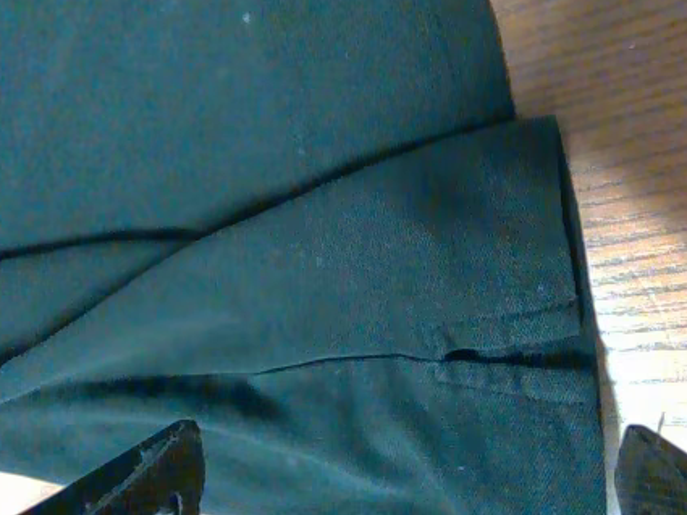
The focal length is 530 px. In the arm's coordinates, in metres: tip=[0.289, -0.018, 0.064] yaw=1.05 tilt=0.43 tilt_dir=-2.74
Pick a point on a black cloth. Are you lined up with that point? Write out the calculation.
Black cloth: at (241, 226)
Going straight down, the gripper lands at: (494, 347)
Error right in the image: about -0.092 m
Error up in the image: about 0.035 m
Image right, in the arm's axes = (cos(yaw), sin(yaw)) = (cos(1.05), sin(1.05)) = (0.498, 0.867)
Image up, in the arm's axes = (-sin(yaw), cos(yaw)) = (-0.867, 0.498)
Move = error right * image right + error up * image up = -0.092 * (0.498, 0.867) + 0.035 * (-0.867, 0.498) = (-0.076, -0.062) m
New position = tip + move = (0.289, -0.018) + (-0.076, -0.062) = (0.213, -0.080) m
Length of the move = sqrt((-0.076)^2 + (-0.062)^2) = 0.098 m
Lined up (within 0.02 m)? 0.098 >= 0.02, so no
